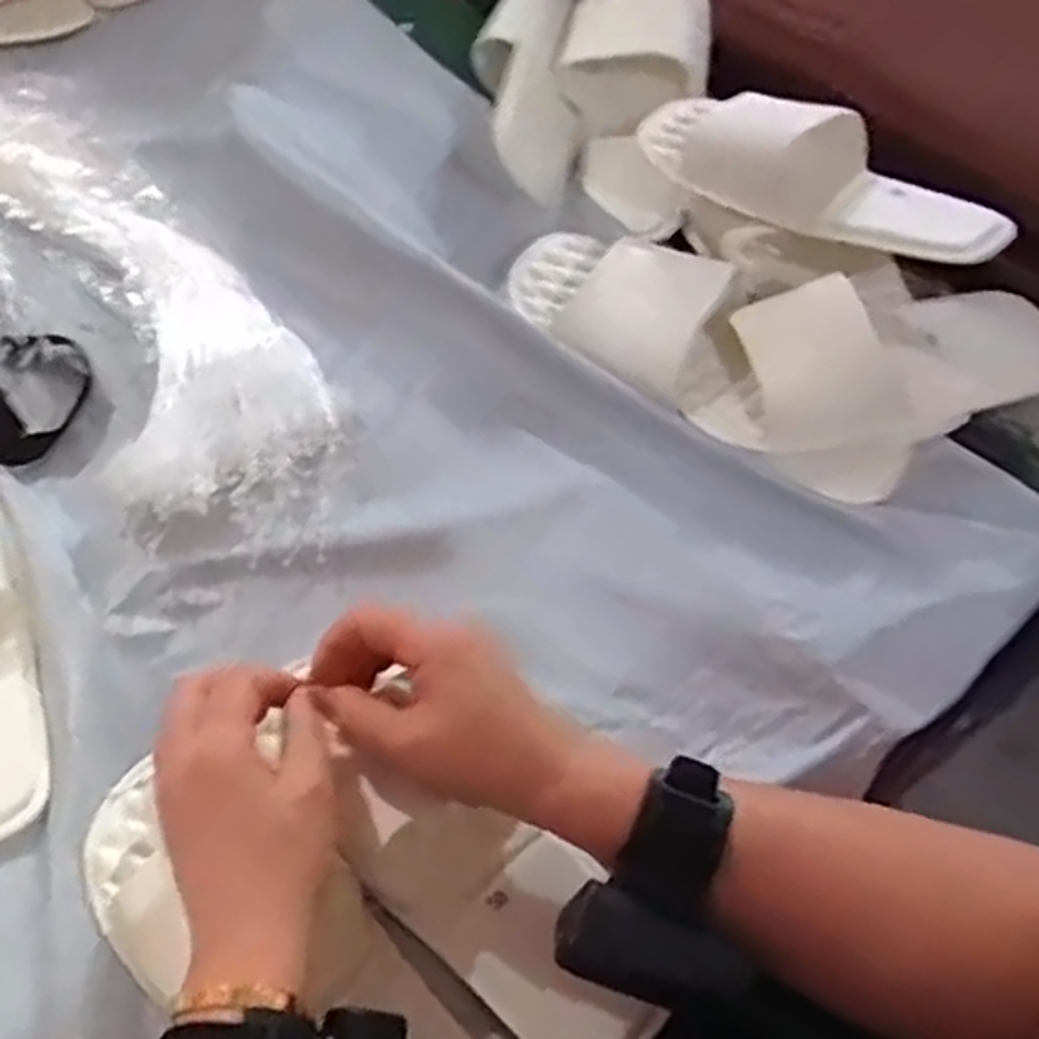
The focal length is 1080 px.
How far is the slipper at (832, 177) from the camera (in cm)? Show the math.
Opposite edges: (636, 141), (1015, 227)
Actual size across the line of sight: about 25.1 cm
Size in pixels = sqrt((1015 - 636)^2 + (227 - 141)^2) = 389 px
Depth = focal length * actual size / size in pixels = 1080 * 25.1 / 389 = 69.7 cm
